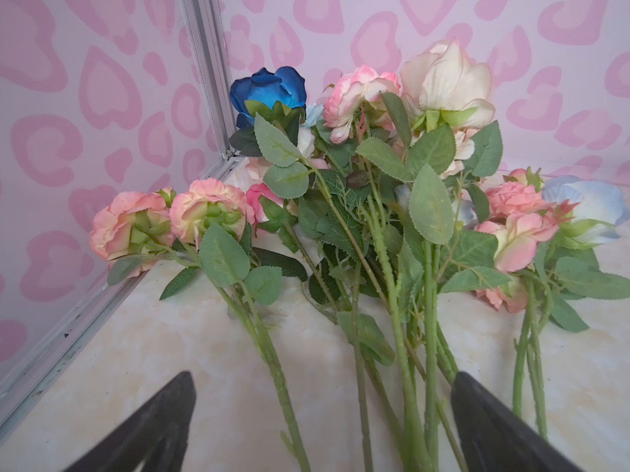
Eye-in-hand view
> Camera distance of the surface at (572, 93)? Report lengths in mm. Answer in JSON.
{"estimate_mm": 338}
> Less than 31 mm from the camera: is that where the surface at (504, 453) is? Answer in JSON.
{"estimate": false}
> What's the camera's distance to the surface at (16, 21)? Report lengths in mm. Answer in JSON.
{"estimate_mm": 210}
